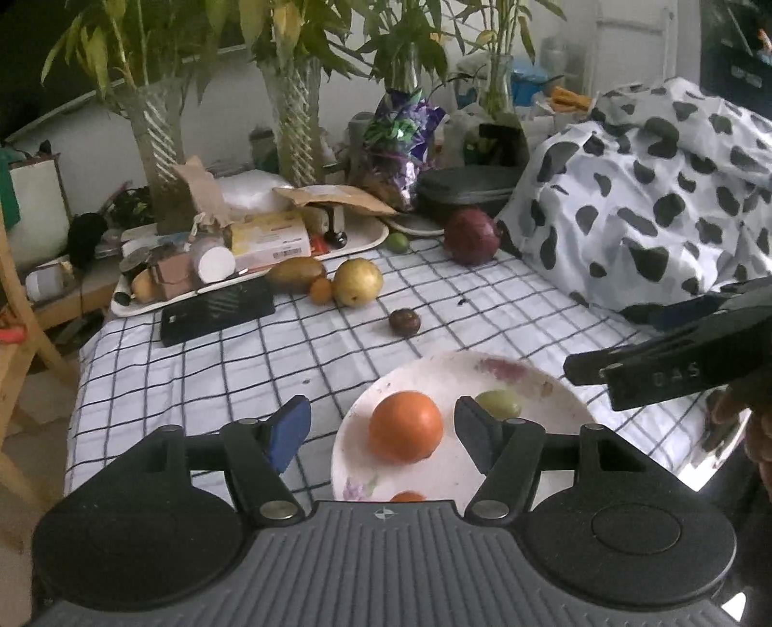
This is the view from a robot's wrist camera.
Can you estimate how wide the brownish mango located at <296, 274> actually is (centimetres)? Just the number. 4.4
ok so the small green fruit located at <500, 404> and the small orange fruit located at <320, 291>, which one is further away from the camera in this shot small orange fruit
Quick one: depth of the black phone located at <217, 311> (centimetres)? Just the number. 39.1
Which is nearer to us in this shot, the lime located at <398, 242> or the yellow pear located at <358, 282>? yellow pear
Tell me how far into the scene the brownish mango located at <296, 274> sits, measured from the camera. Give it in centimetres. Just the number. 41.6
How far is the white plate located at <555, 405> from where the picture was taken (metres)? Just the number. 0.267
